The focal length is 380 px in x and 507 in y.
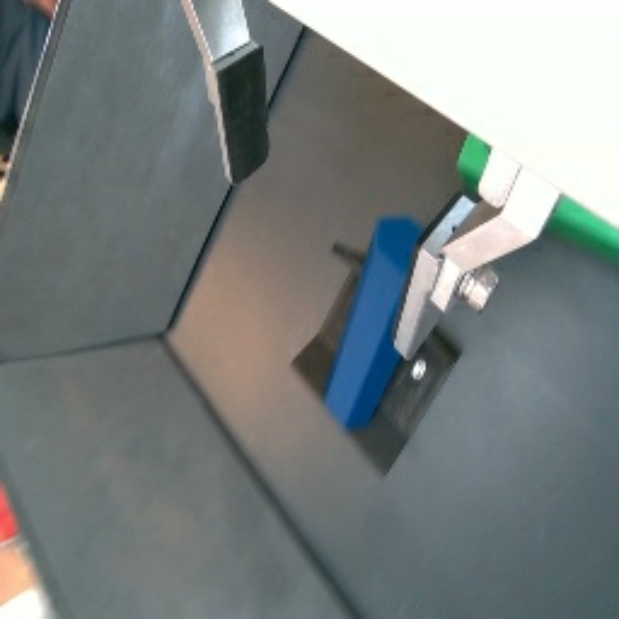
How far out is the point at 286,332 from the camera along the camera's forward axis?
1.382ft

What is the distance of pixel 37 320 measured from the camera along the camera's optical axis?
1.524ft

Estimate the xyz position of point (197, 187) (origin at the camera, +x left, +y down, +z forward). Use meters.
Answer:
(0.124, -0.107, 0.441)

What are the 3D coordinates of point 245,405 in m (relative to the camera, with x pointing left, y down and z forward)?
(0.067, 0.085, 0.446)

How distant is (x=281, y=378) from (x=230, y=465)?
0.321 feet

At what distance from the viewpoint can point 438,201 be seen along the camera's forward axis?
34.9 centimetres

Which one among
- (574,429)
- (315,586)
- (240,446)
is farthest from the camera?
(240,446)

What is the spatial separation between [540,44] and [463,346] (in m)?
0.305

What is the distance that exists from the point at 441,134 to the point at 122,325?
41.0 cm

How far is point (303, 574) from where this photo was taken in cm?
39.1

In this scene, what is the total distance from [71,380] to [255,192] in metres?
0.290

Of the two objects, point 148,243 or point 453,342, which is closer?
point 453,342

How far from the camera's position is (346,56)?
1.280 feet

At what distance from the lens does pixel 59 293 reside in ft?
1.502

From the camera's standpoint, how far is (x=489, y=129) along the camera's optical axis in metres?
0.072

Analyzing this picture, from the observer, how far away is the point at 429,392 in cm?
34.7

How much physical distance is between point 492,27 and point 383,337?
0.704 feet

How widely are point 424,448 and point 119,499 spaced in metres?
0.325

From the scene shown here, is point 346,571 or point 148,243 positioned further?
point 148,243

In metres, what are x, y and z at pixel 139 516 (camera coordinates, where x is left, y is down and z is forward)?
(0.176, 0.168, 0.404)

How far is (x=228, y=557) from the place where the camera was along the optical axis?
0.393m

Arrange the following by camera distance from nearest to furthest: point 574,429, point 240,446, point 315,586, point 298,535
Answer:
point 574,429 < point 315,586 < point 298,535 < point 240,446
